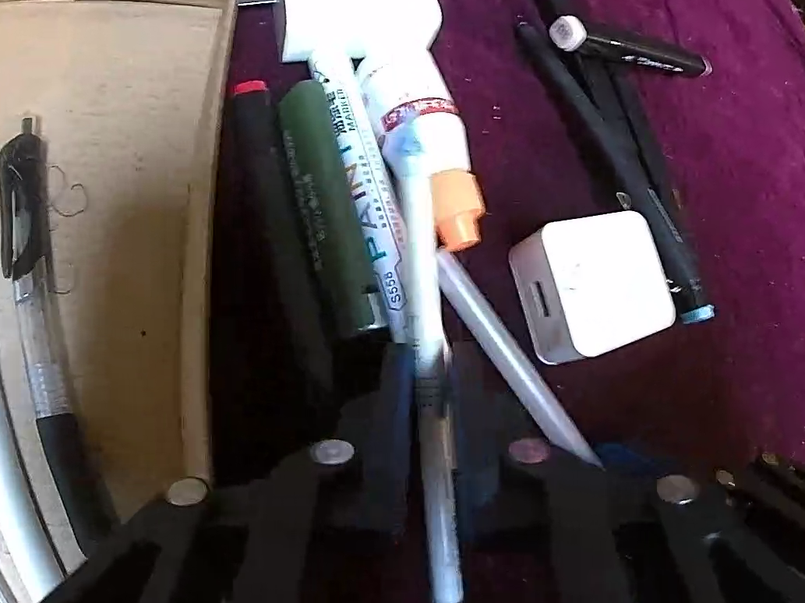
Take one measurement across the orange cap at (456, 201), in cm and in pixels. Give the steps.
True size ≈ 2.4 cm
Edges: (449, 170), (467, 248)
Size in the image = √((467 − 449)² + (248 − 170)²) = 80 px
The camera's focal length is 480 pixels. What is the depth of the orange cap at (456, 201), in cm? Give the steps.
Depth = focal length × true size / size in the image = 480 × 2.4 / 80 = 14.4 cm
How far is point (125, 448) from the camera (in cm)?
9.9
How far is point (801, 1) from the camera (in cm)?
204.3
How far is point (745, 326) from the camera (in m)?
0.206
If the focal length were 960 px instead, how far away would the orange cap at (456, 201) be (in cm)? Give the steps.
Depth = focal length × true size / size in the image = 960 × 2.4 / 80 = 28.8 cm
